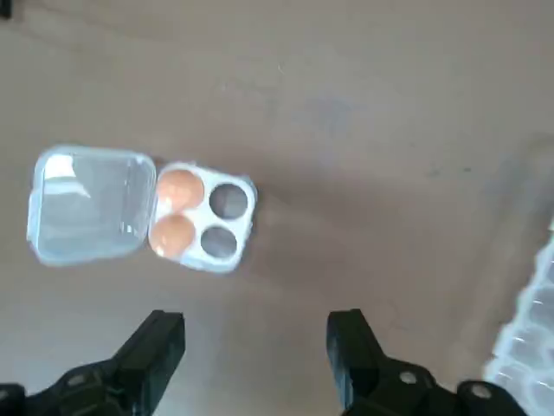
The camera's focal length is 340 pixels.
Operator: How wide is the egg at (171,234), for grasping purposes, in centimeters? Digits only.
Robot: 5
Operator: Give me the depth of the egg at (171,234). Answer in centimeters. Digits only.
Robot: 33
